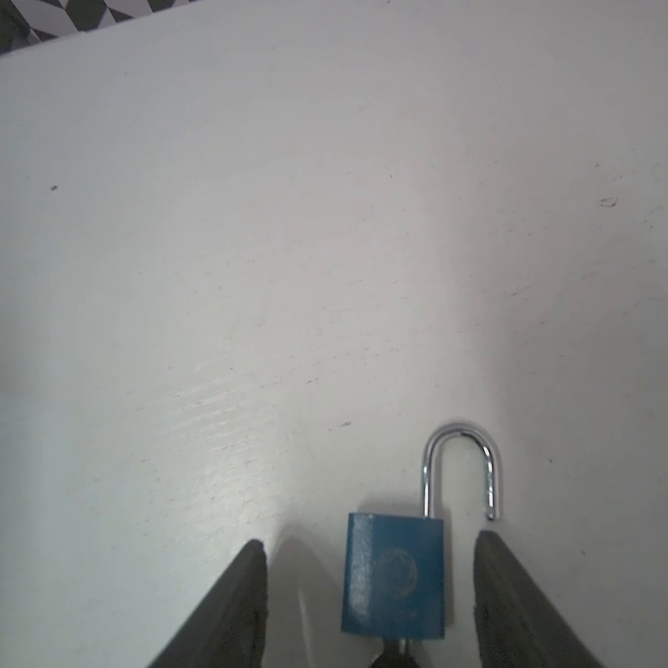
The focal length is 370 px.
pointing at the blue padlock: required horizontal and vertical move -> right 0.4 inches; up 0.3 inches
